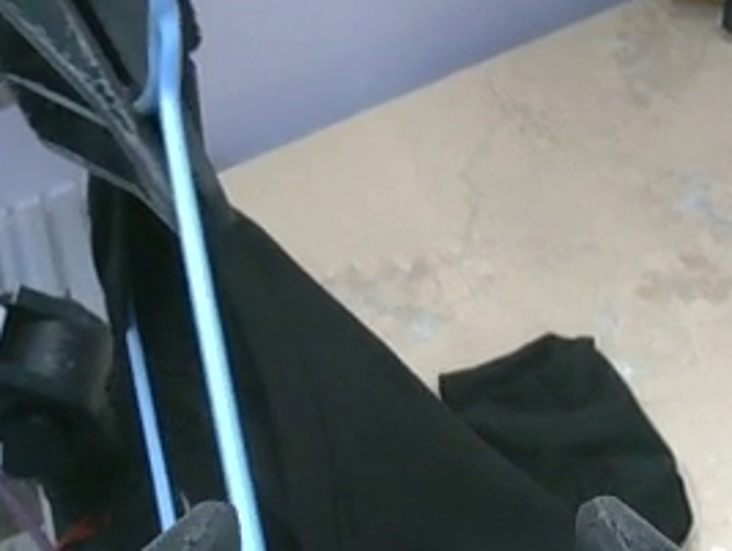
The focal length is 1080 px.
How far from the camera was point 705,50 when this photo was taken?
83.1cm

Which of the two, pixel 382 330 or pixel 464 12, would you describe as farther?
pixel 464 12

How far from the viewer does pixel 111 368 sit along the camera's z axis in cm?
63.5

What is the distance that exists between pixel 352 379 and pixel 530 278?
338 mm

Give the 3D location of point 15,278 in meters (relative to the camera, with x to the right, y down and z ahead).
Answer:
(-0.272, 0.004, 0.853)

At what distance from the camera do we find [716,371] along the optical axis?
64.4cm

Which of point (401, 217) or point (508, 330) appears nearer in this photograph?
point (508, 330)

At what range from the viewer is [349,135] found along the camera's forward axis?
872 mm

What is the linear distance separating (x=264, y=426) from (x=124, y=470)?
1.000ft

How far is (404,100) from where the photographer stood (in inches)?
34.89

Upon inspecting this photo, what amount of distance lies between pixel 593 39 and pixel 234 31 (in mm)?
281

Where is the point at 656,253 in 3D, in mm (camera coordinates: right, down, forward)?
(194, -14, 715)

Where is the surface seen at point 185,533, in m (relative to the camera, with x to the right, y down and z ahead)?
(-0.021, 0.031, 0.126)

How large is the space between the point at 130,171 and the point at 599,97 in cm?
58.5

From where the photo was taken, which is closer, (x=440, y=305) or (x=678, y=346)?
(x=678, y=346)

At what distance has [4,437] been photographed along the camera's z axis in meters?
0.601

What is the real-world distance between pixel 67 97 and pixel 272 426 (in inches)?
5.74

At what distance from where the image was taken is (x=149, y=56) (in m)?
0.286

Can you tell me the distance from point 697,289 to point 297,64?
0.374 metres

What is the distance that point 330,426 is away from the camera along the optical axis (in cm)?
40.9

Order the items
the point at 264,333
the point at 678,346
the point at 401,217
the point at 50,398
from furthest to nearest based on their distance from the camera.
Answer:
the point at 401,217, the point at 678,346, the point at 50,398, the point at 264,333

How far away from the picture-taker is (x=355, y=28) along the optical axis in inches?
34.58

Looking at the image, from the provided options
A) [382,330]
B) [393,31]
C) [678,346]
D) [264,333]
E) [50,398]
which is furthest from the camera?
[393,31]
